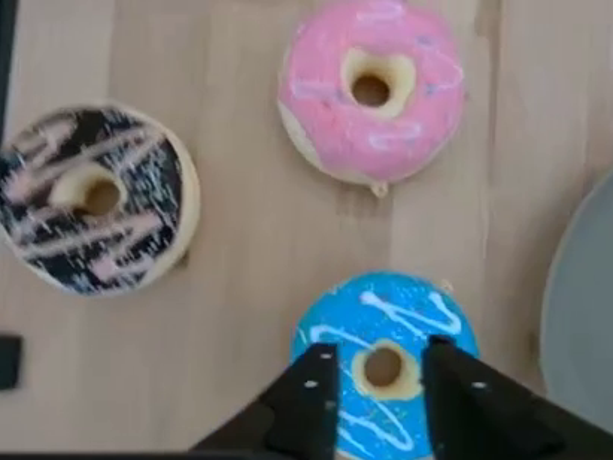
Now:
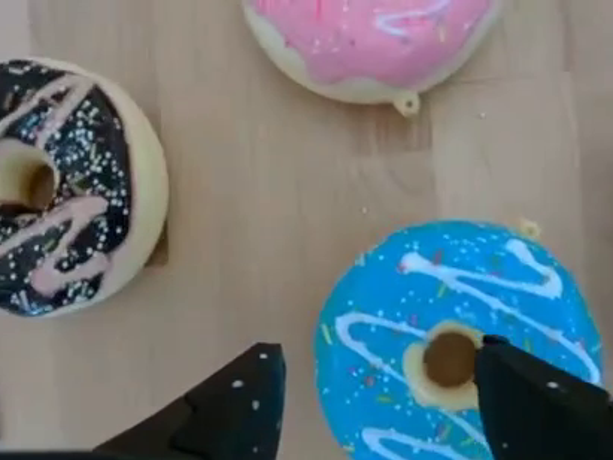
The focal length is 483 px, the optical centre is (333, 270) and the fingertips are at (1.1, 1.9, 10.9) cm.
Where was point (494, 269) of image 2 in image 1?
[419, 310]
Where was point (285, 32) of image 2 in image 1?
[308, 129]
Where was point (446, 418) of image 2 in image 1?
[374, 404]
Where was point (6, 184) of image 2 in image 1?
[79, 192]
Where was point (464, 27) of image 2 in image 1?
[424, 151]
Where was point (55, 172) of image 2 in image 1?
[123, 192]
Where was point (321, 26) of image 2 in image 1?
[333, 131]
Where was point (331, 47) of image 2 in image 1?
[337, 146]
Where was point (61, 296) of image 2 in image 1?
[113, 283]
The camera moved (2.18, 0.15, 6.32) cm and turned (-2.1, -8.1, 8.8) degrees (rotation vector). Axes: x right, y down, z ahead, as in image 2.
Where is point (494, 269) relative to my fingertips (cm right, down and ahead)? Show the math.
Match in image 1: (419, 310)
Lens distortion: small
With the camera's turn undone = (419, 310) rotated by (2.1, 8.1, -8.8) degrees = (495, 274)
Disparity in y = 274 − 269 = 5 px, too small to triangulate
Estimated depth ≈ 13.6 cm
Right of the camera = (x − centre x) × depth / focal length = (494 − 333) × 13.6 / 483 = 4.5 cm
Down from the camera = (y − centre y) × depth / focal length = (269 − 270) × 13.6 / 483 = 0.0 cm
From the fingertips = (right, down, depth) − fingertips = (4.5, 0.0, 13.6) − (1.1, 1.9, 10.9) = (3.4, -1.9, 2.7) cm
Between the fingers? no
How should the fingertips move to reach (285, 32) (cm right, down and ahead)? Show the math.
Match in image 1: (308, 129)
Lens distortion: small
With the camera's turn undone = (308, 129) rotated by (2.1, 8.1, -8.8) degrees = (353, 110)
Disparity in y = 110 − 32 = 78 px
Pixels from centre = 110 − 270 = -160 px
Depth = (focal length × move down − pixels from centre × move ahead) / disparity = (483 × 0.15 − (-160) × 6.32) / 78 = (72.45 − (-1011.2)) / 78 = 1083.65 / 78 = 13.9 cm
Right of the camera = (x − centre x) × depth / focal length = (285 − 333) × 13.9 / 483 = -1.4 cm
Down from the camera = (y − centre y) × depth / focal length = (32 − 270) × 13.9 / 483 = -6.8 cm
From the fingertips = (right, down, depth) − fingertips = (-1.4, -6.8, 13.9) − (1.1, 1.9, 10.9) = (-2.5, -8.7, 3.0) cm
Between the fingers? no
